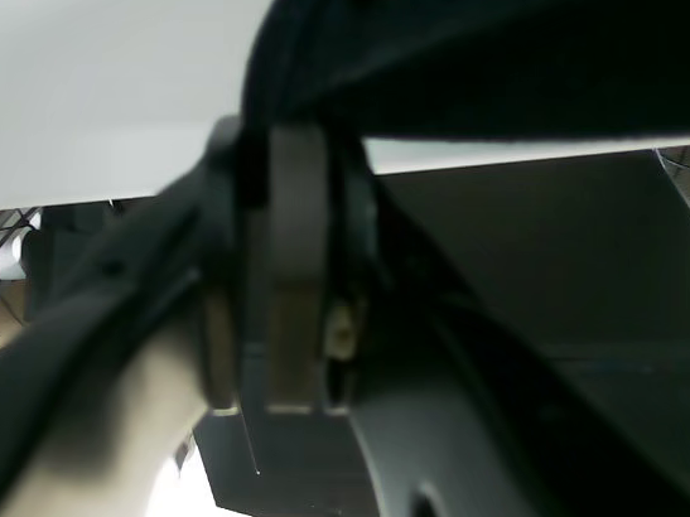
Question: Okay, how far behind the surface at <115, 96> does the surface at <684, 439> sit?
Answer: It's 326 millimetres farther away.

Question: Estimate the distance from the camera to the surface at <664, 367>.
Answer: Its depth is about 481 millimetres.

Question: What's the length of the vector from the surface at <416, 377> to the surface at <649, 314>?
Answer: Around 471 millimetres.

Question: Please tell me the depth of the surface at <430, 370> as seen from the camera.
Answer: It's roughly 78 millimetres from the lens.

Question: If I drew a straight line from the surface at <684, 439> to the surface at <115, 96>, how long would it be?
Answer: Somewhere around 466 millimetres.

